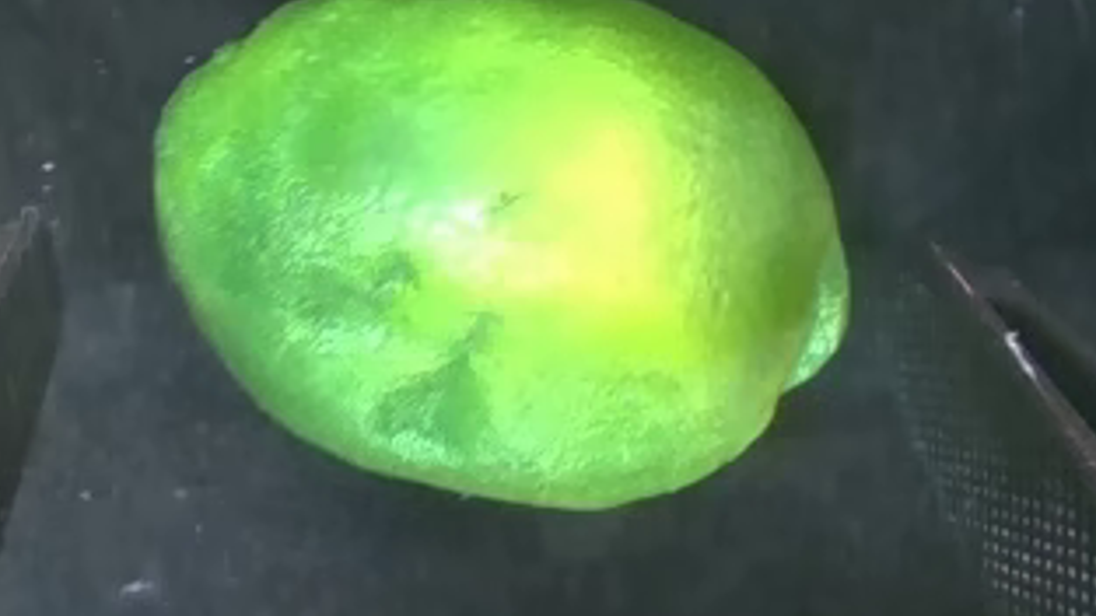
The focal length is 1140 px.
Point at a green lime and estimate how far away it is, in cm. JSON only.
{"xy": [498, 211], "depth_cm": 11.7}
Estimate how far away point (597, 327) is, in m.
0.119
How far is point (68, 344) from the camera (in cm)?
18.4
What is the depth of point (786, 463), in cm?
18.8
